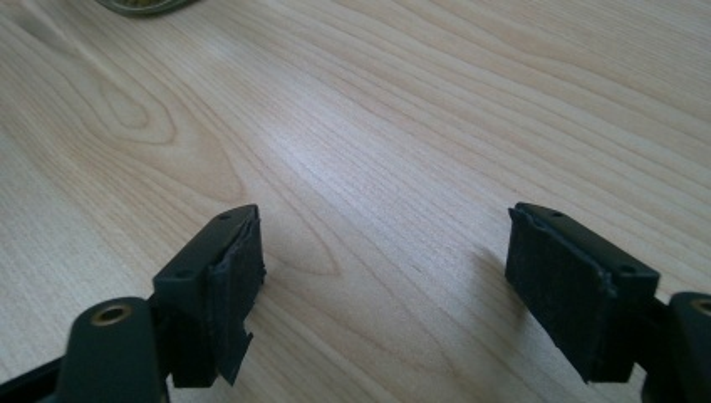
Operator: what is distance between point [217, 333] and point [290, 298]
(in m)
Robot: The vector from point [217, 333] to point [290, 298] has a length of 0.04 m.
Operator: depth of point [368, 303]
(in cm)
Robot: From the lens, point [368, 303] is about 10 cm away.
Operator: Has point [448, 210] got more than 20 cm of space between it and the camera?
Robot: No.
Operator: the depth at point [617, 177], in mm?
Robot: Measured from the camera, point [617, 177] is 125 mm away.
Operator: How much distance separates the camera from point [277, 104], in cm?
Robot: The z-distance from the camera to point [277, 104] is 14 cm.
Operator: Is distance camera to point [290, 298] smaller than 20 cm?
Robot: Yes.
